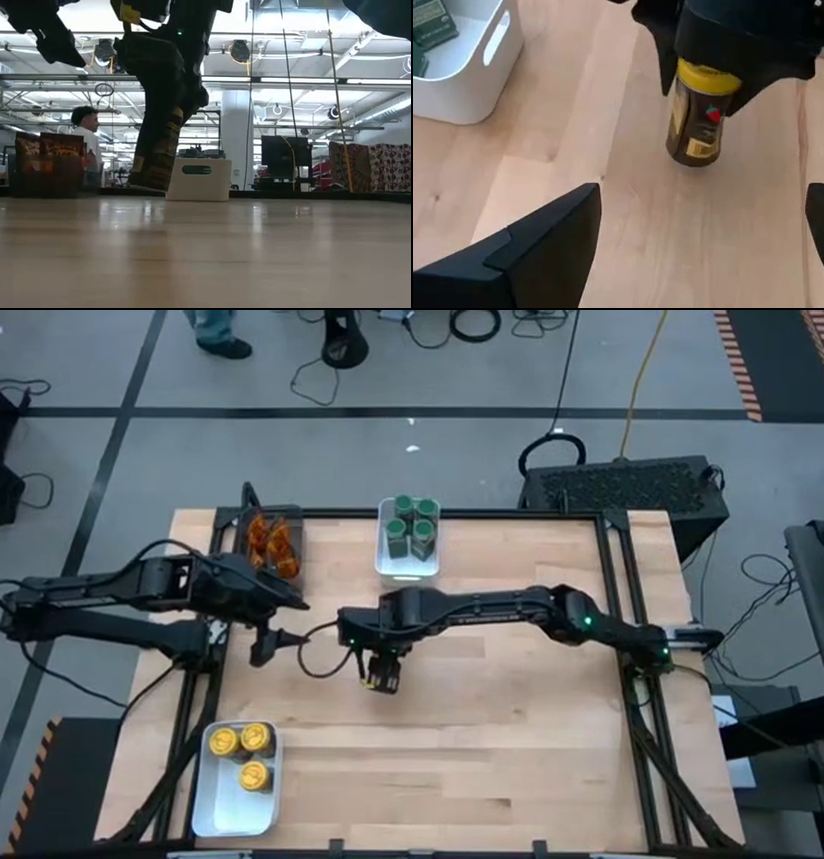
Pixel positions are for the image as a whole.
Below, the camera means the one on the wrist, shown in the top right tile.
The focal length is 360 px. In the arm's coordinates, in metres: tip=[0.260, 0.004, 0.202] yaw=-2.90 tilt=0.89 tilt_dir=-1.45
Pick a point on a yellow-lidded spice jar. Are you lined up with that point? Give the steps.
Yellow-lidded spice jar: pixel (698, 121)
Spot straight below the gripper: (644, 295)
Gap right in the picture ≈ 0.028 m
Gap up in the picture ≈ 0.108 m
Picture right, in the arm's axes = (cos(yaw), sin(yaw)) = (cos(-2.90), sin(-2.90)) = (-0.971, -0.239)
Picture up, in the arm's axes = (-sin(yaw), cos(yaw)) = (0.239, -0.971)
Move = gap right * picture right + gap up * picture up = 0.028 * (-0.971, -0.239) + 0.108 * (0.239, -0.971) = (-0.001, -0.112) m
Target = tip + move = (0.260, 0.004) + (-0.001, -0.112) = (0.259, -0.108) m
Length of the move = sqrt((-0.001)^2 + (-0.112)^2) = 0.112 m
Lined up (within 0.02 m)? 0.112 >= 0.02, so no
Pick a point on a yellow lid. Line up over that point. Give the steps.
Yellow lid: pixel (702, 80)
Spot straight below the gripper: (644, 295)
Gap right in the picture ≈ 0.022 m
Gap up in the picture ≈ 0.113 m
Picture right, in the arm's axes = (cos(yaw), sin(yaw)) = (cos(-2.90), sin(-2.90)) = (-0.971, -0.239)
Picture up, in the arm's axes = (-sin(yaw), cos(yaw)) = (0.239, -0.971)
Move = gap right * picture right + gap up * picture up = 0.022 * (-0.971, -0.239) + 0.113 * (0.239, -0.971) = (0.006, -0.115) m
Target = tip + move = (0.260, 0.004) + (0.006, -0.115) = (0.266, -0.111) m
Length of the move = sqrt(0.006^2 + (-0.115)^2) = 0.115 m
Lined up before moving (within 0.02 m)? 0.115 >= 0.02, so no
